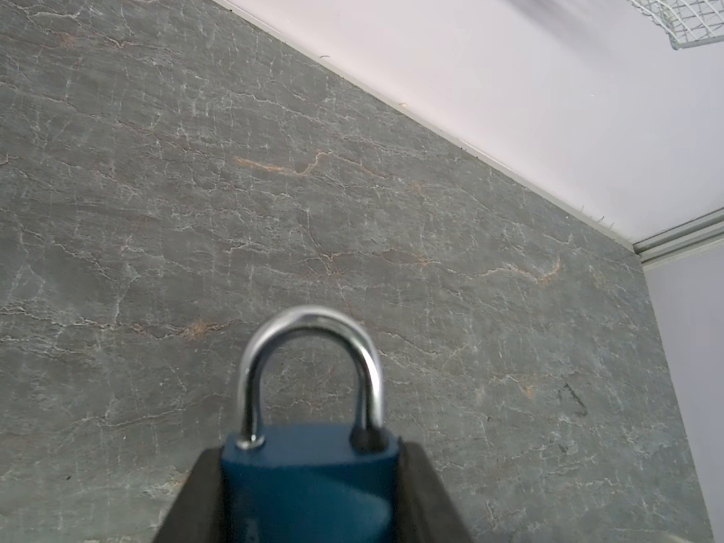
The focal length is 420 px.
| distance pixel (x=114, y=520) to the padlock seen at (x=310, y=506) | 25.7 cm |
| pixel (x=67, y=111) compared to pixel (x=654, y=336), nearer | Pixel (x=67, y=111) |
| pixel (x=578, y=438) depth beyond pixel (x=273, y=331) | 45.3 cm |
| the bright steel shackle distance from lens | 8.8 cm |
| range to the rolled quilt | Not found |
